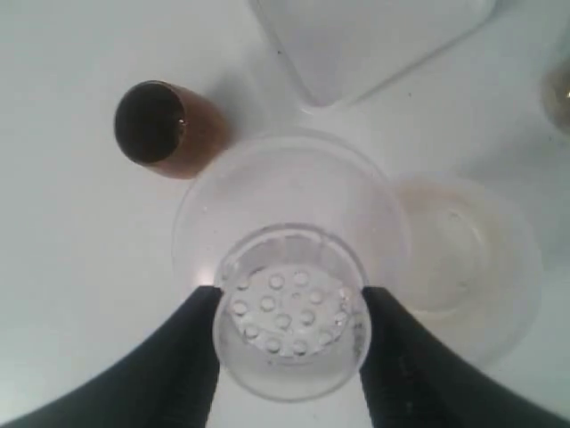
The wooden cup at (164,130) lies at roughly 0.375 metres from the camera.
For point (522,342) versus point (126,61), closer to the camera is point (522,342).
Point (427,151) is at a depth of 0.354 metres.
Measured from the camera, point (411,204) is 0.356 metres away.
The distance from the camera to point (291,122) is 0.389 metres.
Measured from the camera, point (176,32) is 0.431 metres away.
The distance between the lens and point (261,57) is 0.401 metres.
